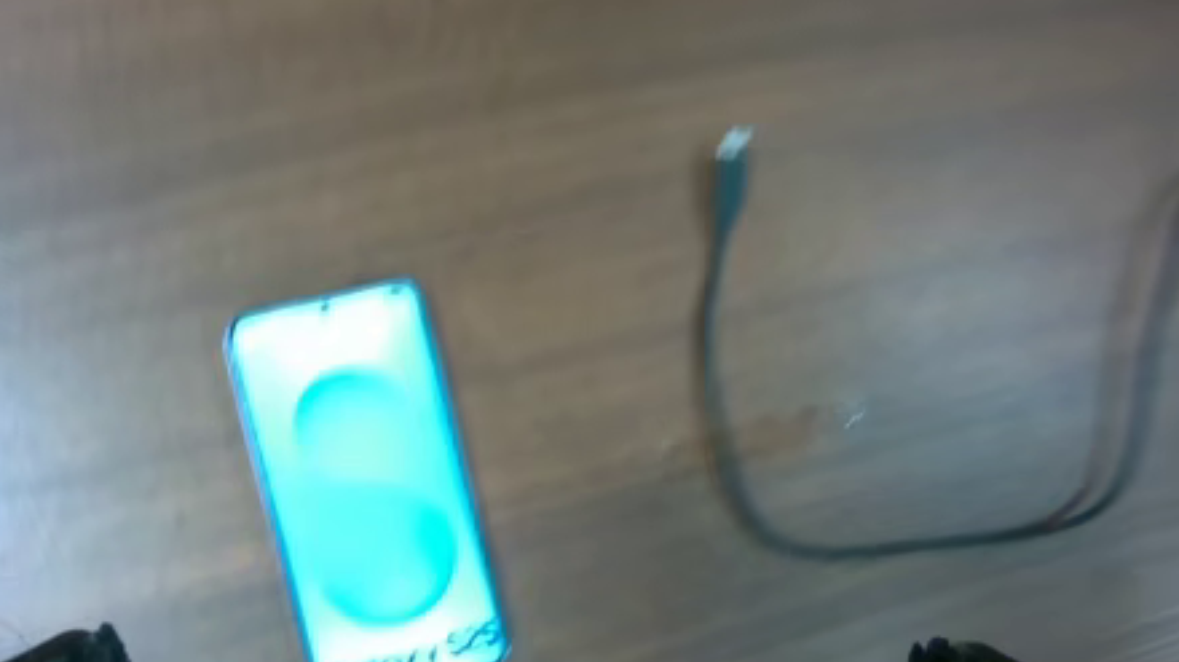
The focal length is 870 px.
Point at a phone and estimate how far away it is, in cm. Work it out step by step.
Location: (328, 355)
Edges: (269, 520), (466, 471)
Size in the image = √((466 − 269)² + (520 − 471)²) = 203 px
Physical size ≈ 7.2 cm
Depth = focal length × physical size ÷ size in the image = 870 × 7.2 ÷ 203 = 30.9 cm
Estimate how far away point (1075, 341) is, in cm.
38.2
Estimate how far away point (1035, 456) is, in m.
0.38
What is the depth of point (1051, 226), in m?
0.38
